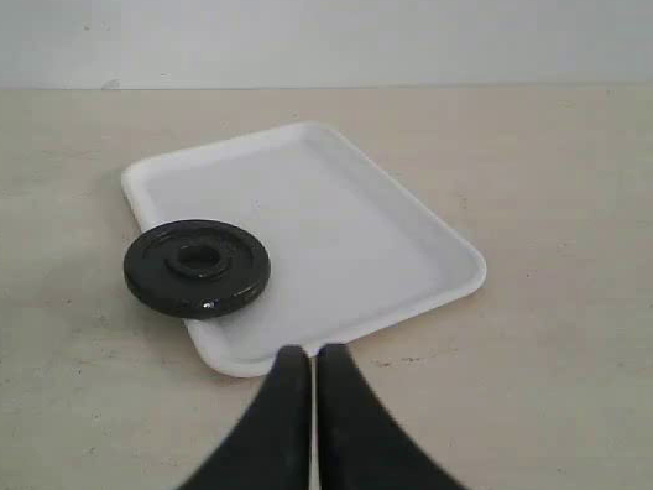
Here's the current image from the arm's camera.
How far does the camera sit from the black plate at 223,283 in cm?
37.8 cm.
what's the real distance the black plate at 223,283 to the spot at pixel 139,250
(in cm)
Approximately 6.3 cm.
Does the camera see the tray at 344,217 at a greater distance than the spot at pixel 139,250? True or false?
true
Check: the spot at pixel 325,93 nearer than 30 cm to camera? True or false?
false
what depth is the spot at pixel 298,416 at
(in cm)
The depth is 8.9 cm.
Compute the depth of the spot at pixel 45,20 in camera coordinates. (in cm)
I'd estimate 61.4 cm.
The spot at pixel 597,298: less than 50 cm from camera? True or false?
true
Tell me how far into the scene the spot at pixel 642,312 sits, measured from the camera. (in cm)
About 39.1 cm from the camera.
